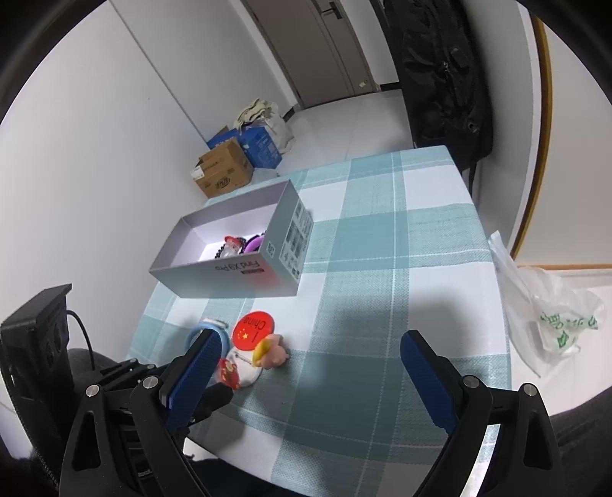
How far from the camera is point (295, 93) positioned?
199.3cm

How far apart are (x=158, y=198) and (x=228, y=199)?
97.7cm

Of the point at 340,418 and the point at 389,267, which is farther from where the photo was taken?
the point at 389,267

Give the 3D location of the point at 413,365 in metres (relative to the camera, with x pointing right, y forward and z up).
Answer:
(0.044, 0.088, -0.043)

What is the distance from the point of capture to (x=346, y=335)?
0.553 feet

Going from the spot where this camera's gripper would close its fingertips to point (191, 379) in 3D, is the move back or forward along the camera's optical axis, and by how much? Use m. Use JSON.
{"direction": "back", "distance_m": 0.056}

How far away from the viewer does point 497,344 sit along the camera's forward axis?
114mm

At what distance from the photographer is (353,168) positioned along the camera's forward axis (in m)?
0.306

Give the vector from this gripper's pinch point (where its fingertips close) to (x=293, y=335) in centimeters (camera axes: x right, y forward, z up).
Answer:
(-1.6, 5.8, -2.0)

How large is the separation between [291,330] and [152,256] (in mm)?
1044

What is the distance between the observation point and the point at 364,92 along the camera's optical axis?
1831 mm

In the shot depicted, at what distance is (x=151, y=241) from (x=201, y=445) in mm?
1052

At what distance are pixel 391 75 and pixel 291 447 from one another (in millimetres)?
2540

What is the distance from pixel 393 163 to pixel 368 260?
15.9cm

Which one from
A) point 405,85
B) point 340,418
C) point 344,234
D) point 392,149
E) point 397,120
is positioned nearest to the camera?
point 340,418

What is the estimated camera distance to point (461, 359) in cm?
12.1

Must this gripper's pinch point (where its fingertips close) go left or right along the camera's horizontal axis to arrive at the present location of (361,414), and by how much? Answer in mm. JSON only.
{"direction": "right", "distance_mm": 31}

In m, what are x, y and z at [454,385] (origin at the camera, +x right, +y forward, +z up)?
(0.049, 0.063, -0.042)

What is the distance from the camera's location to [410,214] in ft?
0.698

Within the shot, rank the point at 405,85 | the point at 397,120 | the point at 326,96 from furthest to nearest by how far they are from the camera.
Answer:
the point at 326,96 > the point at 397,120 > the point at 405,85

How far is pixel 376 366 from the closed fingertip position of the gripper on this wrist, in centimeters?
5.5

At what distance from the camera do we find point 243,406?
0.525 ft

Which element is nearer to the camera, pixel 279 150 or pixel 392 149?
pixel 392 149

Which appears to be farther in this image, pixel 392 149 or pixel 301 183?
pixel 392 149

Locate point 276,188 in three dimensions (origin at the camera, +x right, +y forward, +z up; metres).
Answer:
(-0.036, 0.231, 0.079)

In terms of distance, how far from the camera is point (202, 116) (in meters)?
1.125

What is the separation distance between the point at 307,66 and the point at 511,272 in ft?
8.054
